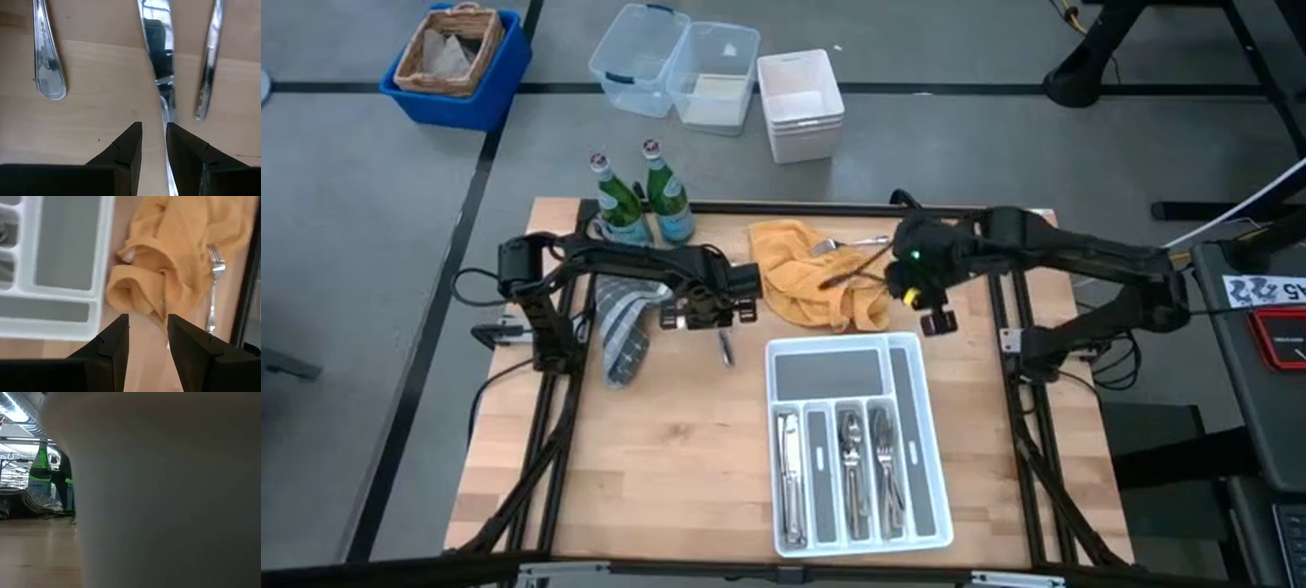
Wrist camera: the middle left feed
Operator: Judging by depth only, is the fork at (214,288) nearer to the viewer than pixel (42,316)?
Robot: no
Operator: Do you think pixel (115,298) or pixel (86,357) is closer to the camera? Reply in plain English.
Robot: That's pixel (86,357).
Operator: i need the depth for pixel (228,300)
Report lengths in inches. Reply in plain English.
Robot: Pixel (228,300) sits about 15.4 inches away.
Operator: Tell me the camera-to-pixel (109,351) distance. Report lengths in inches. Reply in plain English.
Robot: About 2.5 inches.
